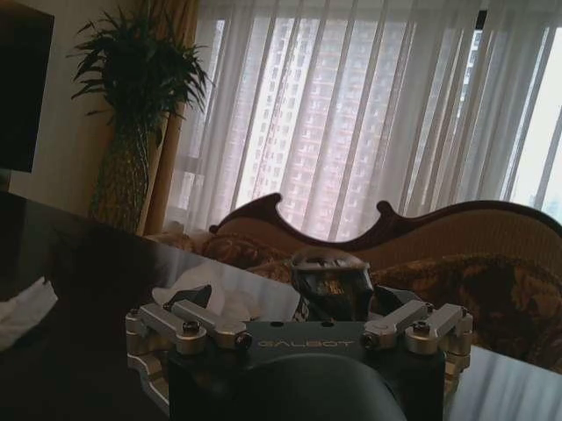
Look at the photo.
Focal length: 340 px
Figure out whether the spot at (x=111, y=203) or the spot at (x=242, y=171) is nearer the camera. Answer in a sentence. It's the spot at (x=111, y=203).
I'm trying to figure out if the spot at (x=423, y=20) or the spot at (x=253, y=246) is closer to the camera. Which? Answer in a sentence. It's the spot at (x=253, y=246).
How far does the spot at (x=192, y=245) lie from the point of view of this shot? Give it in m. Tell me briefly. Somewhere near 1.61 m.
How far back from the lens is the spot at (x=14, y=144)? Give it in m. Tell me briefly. Roughly 2.01 m.
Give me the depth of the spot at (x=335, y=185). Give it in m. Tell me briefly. Maybe 2.31 m.
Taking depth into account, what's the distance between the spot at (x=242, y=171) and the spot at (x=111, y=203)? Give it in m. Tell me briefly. 0.91 m
